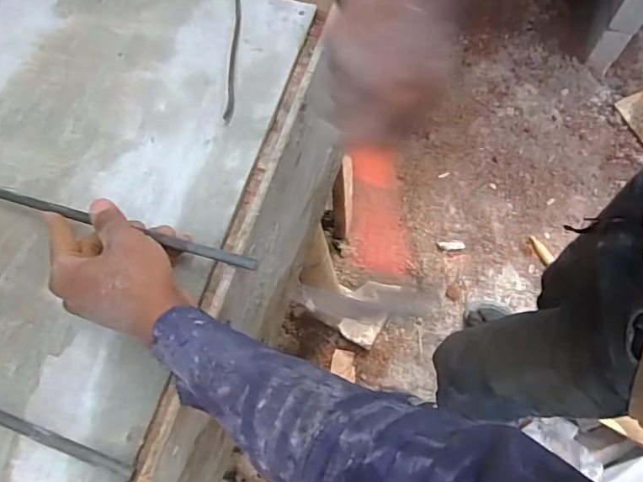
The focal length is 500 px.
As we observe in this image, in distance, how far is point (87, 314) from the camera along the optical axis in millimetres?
383

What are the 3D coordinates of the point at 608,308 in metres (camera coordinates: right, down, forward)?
(0.301, 0.070, 0.522)

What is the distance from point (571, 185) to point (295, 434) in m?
1.307

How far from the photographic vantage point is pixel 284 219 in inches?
19.71

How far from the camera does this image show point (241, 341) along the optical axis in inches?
13.45

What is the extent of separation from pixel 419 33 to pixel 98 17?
39.2 centimetres

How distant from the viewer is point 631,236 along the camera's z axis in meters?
0.521

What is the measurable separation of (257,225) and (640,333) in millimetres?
387

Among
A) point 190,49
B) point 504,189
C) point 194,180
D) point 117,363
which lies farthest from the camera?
point 504,189

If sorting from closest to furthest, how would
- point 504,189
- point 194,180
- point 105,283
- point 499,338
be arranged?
point 105,283, point 194,180, point 499,338, point 504,189

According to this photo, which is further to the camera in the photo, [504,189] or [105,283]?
[504,189]

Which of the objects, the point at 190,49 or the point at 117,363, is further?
the point at 190,49

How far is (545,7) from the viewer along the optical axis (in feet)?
4.865

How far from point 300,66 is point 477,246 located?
0.925 meters

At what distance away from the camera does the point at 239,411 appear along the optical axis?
0.300 metres

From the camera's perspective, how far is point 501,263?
4.261 ft

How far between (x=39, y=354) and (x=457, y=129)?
1262 mm

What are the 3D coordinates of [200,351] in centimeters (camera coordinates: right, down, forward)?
(-7.7, 7.0, 32.5)

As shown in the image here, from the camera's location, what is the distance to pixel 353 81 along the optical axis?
1.106ft

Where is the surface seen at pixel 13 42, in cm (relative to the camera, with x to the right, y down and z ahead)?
(-33.6, -21.7, 54.3)

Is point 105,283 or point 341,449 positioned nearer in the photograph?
point 341,449

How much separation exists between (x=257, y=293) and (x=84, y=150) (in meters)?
0.220

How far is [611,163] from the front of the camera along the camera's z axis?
135.1 centimetres
